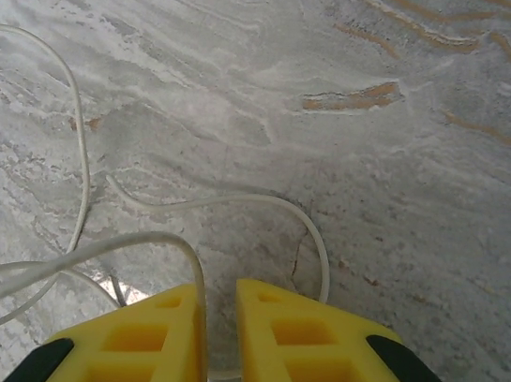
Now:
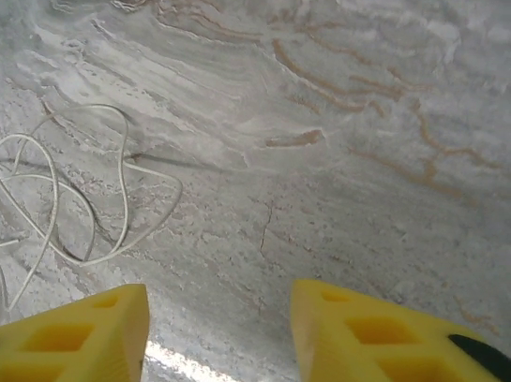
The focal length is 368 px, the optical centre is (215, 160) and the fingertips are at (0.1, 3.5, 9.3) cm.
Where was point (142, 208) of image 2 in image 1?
[105, 202]
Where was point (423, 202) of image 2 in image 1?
out of view
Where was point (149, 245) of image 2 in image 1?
[116, 261]
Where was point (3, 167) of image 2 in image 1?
out of view
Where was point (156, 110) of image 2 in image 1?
[122, 49]
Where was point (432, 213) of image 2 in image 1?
out of view
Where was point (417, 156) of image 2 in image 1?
out of view
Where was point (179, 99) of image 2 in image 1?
[158, 31]
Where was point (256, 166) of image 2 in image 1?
[285, 142]
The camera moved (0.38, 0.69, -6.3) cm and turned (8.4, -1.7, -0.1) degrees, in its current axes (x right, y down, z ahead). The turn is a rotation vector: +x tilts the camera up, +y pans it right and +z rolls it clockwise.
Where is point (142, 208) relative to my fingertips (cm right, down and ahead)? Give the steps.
In image 1: (105, 202)
Lens distortion: small
Corrected for the turn = (105, 202) rotated by (-8.4, 1.7, 0.1) degrees = (114, 257)
Disparity in y = 257 - 208 = 49 px
Pixels from centre = 257 - 160 = 97 px
Depth = (focal length × move down - pixels from centre × move ahead) / disparity = (368 × 0.69 - 97 × (-6.3)) / 49 = (253.92 - (-611.1)) / 49 = 865.02 / 49 = 17.7 cm
Right of the camera = (x - centre x) × depth / focal length = (142 - 215) × 17.7 / 368 = -3.5 cm
Down from the camera = (y - centre y) × depth / focal length = (208 - 160) × 17.7 / 368 = 2.3 cm
From the fingertips = (right, down, depth) - fingertips = (-3.5, 2.3, 17.7) - (0.1, 3.5, 9.3) = (-3.6, -1.2, 8.4) cm
Between the fingers? no
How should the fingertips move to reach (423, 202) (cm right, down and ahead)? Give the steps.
In image 1: out of view, so can't triangulate
Estimated depth ≈ 13.6 cm
Right of the camera = (x - centre x) × depth / focal length = (423 - 215) × 13.6 / 368 = 7.7 cm
Down from the camera = (y - centre y) × depth / focal length = (202 - 160) × 13.6 / 368 = 1.6 cm
From the fingertips = (right, down, depth) - fingertips = (7.7, 1.6, 13.6) - (0.1, 3.5, 9.3) = (7.6, -1.9, 4.3) cm
Between the fingers? no
